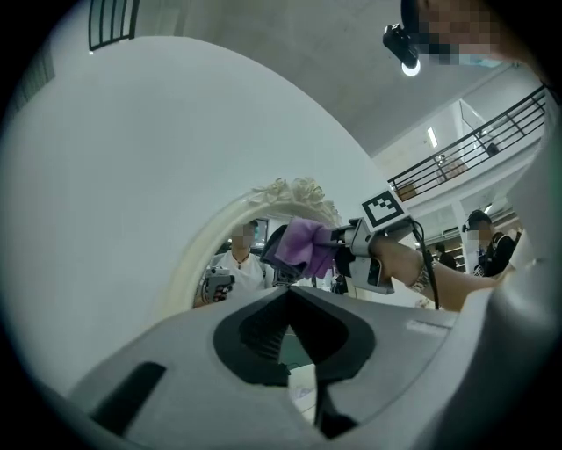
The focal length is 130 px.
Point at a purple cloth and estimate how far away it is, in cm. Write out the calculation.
Pixel: (303, 238)
Opposite edges: (284, 234), (332, 260)
Span in the image = √((332 - 284)² + (260 - 234)²) = 55 px
Physical span ≈ 11.7 cm
Distance from the camera = focal length · physical span / span in the image = 130 · 11.7 / 55 = 27.7 cm
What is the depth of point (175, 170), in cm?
21.4
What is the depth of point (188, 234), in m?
0.20
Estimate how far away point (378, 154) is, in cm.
372.0
